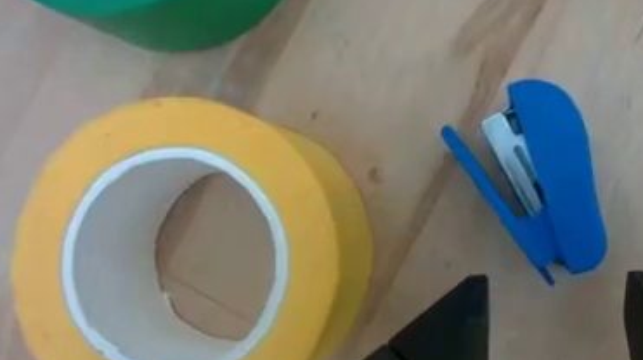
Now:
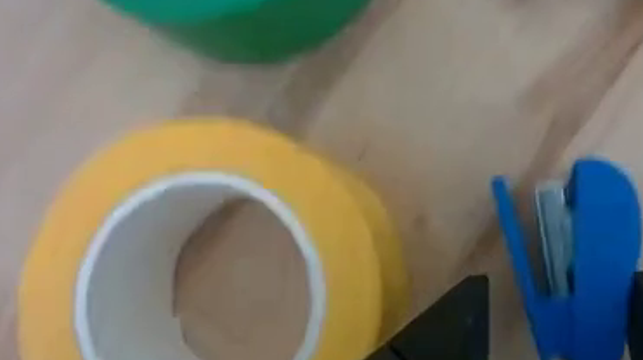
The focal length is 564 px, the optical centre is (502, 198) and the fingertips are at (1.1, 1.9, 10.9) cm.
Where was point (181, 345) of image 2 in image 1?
[172, 317]
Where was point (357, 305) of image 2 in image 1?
[318, 263]
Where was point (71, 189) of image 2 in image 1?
[43, 180]
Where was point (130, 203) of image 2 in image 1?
[98, 185]
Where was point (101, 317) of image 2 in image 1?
[91, 297]
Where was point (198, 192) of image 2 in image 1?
[160, 169]
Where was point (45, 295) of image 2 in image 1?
[36, 283]
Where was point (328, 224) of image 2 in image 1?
[284, 186]
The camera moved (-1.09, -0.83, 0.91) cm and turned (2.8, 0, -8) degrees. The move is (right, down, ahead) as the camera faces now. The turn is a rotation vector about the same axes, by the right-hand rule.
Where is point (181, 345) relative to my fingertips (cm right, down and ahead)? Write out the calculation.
Same point in image 1: (172, 317)
Lens distortion: small
Corrected for the turn = (172, 317) rotated by (-2.8, 0, 8) degrees = (153, 298)
Parallax in y = 298 - 345 = -47 px
Pixels from centre = 298 - 198 = 100 px
Depth = (focal length * move down - pixels from centre * move ahead) / parallax = (564 * (-0.83) - 100 * 0.91) / (-47) = (-468.12 - 91) / (-47) = -559.12 / (-47) = 11.9 cm
Right of the camera = (x - centre x) * depth / focal length = (181 - 502) * 11.9 / 564 = -6.8 cm
Down from the camera = (y - centre y) * depth / focal length = (345 - 198) * 11.9 / 564 = 3.1 cm
Offset = (right, down, depth) - fingertips = (-6.8, 3.1, 11.9) - (1.1, 1.9, 10.9) = (-7.9, 1.2, 1.0) cm
Is that point where the fingertips would close? no
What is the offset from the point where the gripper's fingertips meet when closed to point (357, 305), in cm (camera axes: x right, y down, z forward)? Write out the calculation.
Same point in image 1: (318, 263)
Lens distortion: small
Corrected for the turn = (318, 263) rotated by (-2.8, 0, 8) degrees = (308, 265)
Parallax in x = 308 - 357 = -49 px
Pixels from centre = 308 - 502 = -194 px
Depth = (focal length * move right - pixels from centre * move ahead) / parallax = (564 * (-1.09) - (-194) * 0.91) / (-49) = (-614.76 - (-176.54)) / (-49) = -438.22 / (-49) = 8.9 cm
Right of the camera = (x - centre x) * depth / focal length = (357 - 502) * 8.9 / 564 = -2.3 cm
Down from the camera = (y - centre y) * depth / focal length = (305 - 198) * 8.9 / 564 = 1.7 cm
Offset = (right, down, depth) - fingertips = (-2.3, 1.7, 8.9) - (1.1, 1.9, 10.9) = (-3.4, -0.2, -2.0) cm
Is that point where the fingertips would close? maybe
